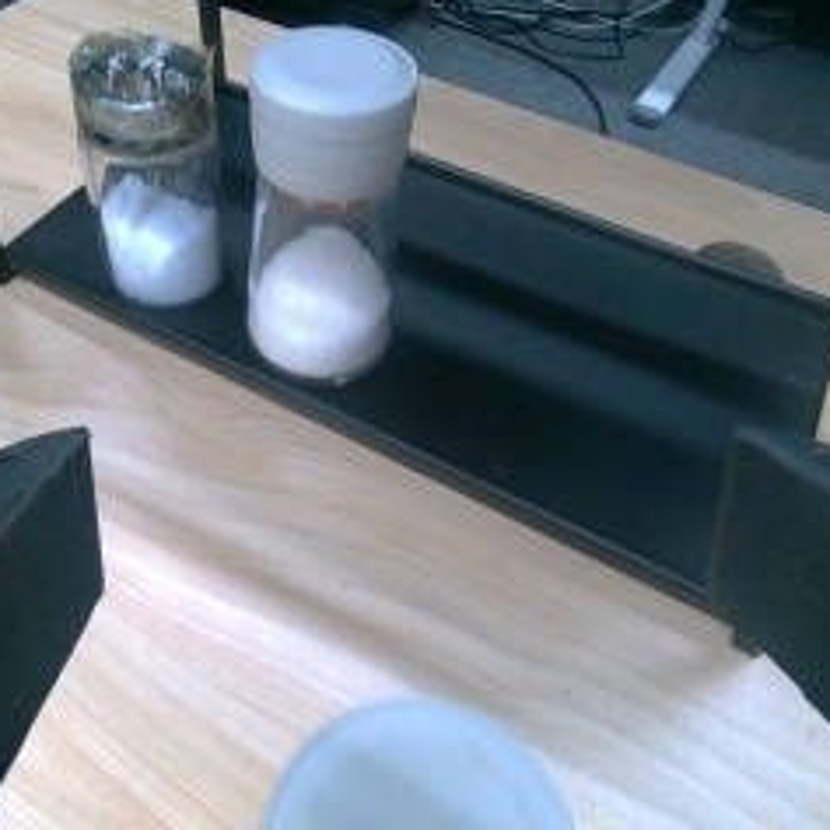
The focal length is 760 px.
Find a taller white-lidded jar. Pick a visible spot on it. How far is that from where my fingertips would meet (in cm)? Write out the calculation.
Where the fingertips would meet: at (392, 454), depth ~ 11.2 cm
Taller white-lidded jar: at (334, 78), depth ~ 24.3 cm
Forward = object depth - fingertip depth = 24.3 - 11.2 = 13.1 cm
Right of the fingertips ~ -0.8 cm
Down from the fingertips ~ -11.2 cm
Distance = sqrt(forward**2 + right**2 + down**2) = sqrt(13.1**2 + (-0.8)**2 + (-11.2)**2) = 17.3 cm
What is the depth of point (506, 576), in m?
0.302
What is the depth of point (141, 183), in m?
0.309
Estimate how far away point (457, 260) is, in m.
0.399
